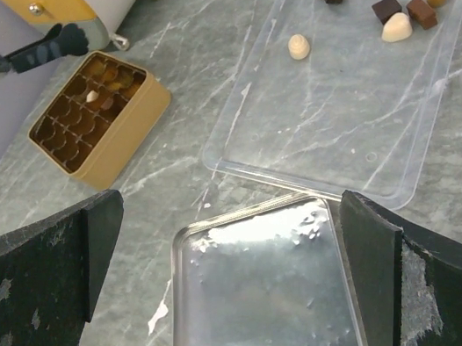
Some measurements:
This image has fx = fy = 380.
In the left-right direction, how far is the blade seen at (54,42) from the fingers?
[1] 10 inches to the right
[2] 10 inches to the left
2
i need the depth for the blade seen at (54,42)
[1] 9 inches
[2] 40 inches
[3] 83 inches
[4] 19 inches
4
